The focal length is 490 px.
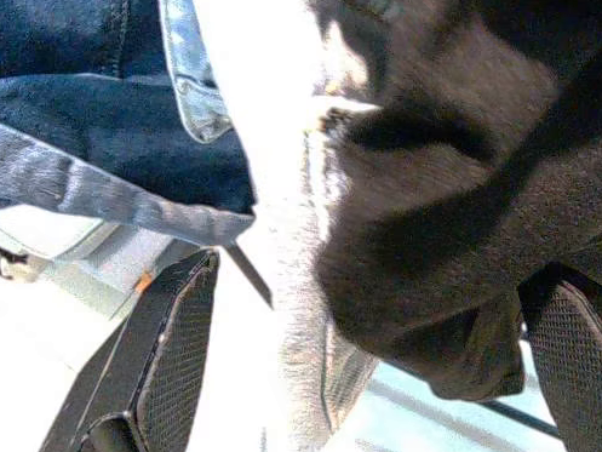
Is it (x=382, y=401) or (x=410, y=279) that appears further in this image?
(x=382, y=401)

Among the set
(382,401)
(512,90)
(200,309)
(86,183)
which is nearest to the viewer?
(512,90)

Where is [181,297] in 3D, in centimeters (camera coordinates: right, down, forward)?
(-2.1, 1.3, 8.9)

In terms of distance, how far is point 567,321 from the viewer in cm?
8.7

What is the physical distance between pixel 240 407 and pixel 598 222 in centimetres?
84.2

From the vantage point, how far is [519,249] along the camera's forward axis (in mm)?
82

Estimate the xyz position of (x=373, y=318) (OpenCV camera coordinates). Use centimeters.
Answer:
(1.2, 1.6, 8.5)

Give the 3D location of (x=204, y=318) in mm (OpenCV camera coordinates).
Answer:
(-19, 18, 99)

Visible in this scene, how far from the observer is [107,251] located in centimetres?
89.1

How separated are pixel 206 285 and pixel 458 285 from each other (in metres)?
0.048

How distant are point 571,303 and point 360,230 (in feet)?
0.132

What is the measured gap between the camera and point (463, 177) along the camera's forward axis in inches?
3.01

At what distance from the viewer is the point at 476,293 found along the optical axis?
0.288ft

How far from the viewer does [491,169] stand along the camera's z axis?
0.252 feet

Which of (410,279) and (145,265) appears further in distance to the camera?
(145,265)

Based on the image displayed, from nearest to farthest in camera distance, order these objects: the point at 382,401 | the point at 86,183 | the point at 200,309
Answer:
the point at 200,309 → the point at 86,183 → the point at 382,401

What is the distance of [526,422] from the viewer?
2.316ft

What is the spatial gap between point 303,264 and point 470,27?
0.047m

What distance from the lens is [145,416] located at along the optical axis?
73 millimetres

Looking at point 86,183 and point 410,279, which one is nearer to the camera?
point 410,279

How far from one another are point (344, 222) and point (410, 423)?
75.6cm

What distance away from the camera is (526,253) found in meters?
0.083

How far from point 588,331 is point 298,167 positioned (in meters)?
0.057
